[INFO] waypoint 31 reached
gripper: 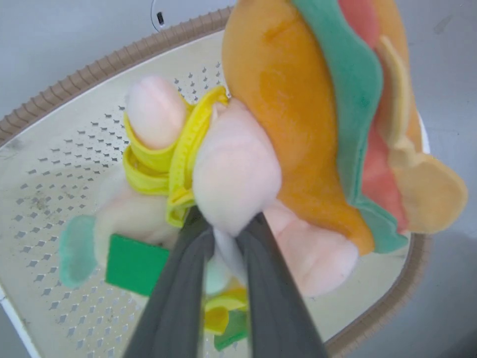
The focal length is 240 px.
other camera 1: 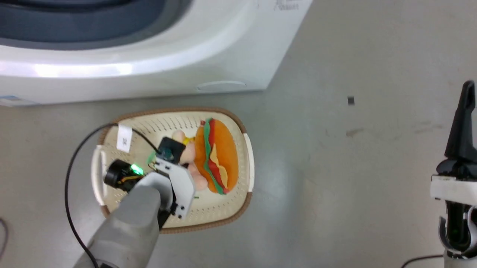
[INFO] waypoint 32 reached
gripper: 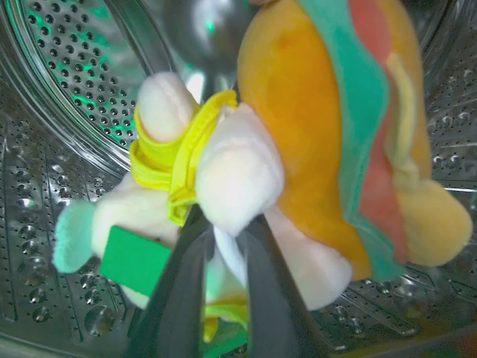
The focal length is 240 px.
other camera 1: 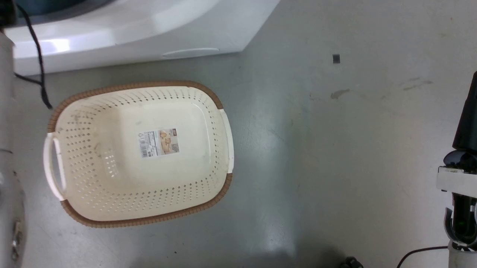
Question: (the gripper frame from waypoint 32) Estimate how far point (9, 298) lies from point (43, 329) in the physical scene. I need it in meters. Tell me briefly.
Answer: Estimated: 0.028 m.

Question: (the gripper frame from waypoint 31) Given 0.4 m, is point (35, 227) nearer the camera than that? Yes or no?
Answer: yes

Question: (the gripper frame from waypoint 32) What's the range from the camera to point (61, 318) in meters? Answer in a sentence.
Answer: That's 0.143 m.

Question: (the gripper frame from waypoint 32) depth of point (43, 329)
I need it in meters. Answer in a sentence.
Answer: The camera is 0.134 m from point (43, 329).

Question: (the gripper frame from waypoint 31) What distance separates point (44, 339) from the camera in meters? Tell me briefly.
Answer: About 0.181 m.

